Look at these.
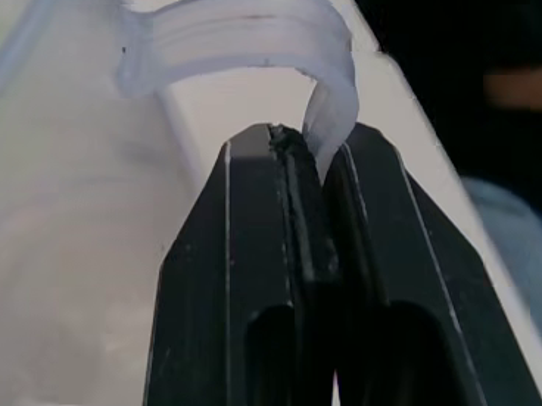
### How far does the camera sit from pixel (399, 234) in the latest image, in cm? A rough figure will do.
approx. 6 centimetres

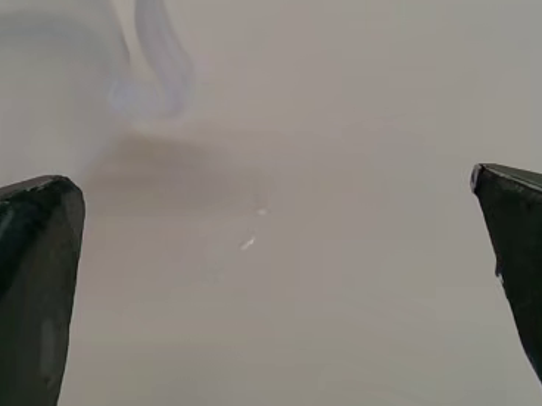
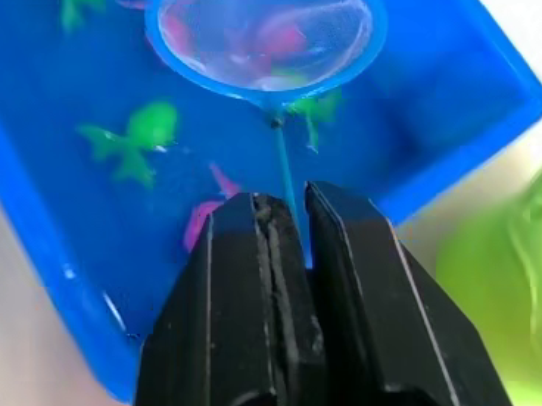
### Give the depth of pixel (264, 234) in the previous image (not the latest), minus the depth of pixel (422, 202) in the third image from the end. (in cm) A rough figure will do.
10 centimetres

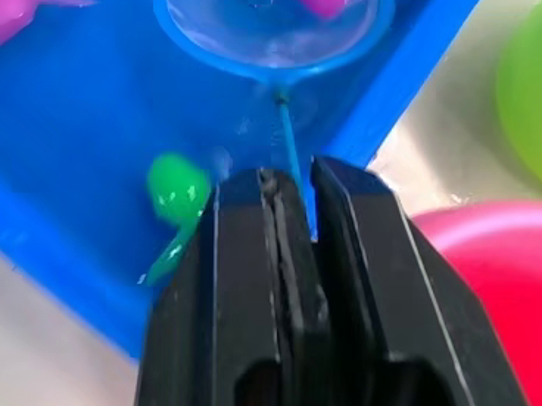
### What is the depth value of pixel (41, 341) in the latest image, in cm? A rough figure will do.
approx. 19 centimetres

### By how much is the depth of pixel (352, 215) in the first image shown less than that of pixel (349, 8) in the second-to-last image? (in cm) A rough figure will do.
12 centimetres

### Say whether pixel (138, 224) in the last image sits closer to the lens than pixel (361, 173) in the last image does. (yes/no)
no

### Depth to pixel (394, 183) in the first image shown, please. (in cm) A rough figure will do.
approx. 7 centimetres

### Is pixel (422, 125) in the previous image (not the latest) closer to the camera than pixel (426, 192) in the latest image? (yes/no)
no

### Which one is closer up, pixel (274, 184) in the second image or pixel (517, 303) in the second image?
pixel (517, 303) in the second image

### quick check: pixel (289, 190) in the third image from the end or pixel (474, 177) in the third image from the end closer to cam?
pixel (474, 177) in the third image from the end

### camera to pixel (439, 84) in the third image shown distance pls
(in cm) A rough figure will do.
approx. 25 centimetres

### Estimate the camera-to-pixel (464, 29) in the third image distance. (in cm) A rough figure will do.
approx. 23 centimetres

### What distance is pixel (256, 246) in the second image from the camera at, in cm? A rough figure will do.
approx. 16 centimetres

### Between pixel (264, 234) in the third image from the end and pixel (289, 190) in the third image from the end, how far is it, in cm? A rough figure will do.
approx. 2 centimetres

